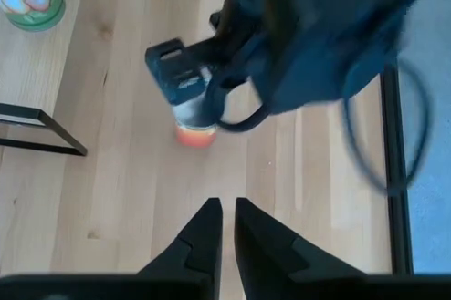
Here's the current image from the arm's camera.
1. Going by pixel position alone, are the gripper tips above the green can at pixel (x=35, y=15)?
no
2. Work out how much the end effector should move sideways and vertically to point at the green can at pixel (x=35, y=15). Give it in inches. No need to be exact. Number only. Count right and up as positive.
-7, 4
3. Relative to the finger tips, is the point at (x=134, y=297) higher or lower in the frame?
lower
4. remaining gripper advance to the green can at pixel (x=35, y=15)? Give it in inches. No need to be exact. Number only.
10
